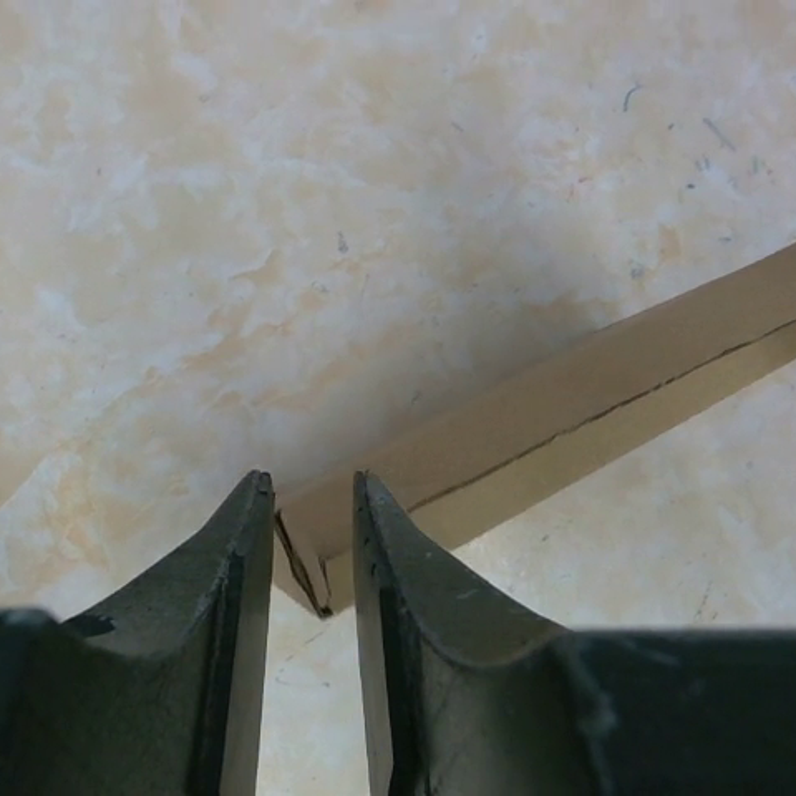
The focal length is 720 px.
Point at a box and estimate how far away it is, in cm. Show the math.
Location: (614, 390)
Endpoints: (557, 354), (613, 458)
Span in the image = sqrt((613 - 557)^2 + (458 - 354)^2) = 118 px
True span ≈ 3.6 cm
Distance from the camera = focal length * true span / span in the image = 720 * 3.6 / 118 = 22.0 cm
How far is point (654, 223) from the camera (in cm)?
37.4
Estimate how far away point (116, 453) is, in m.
0.309
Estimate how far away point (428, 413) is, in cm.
33.4
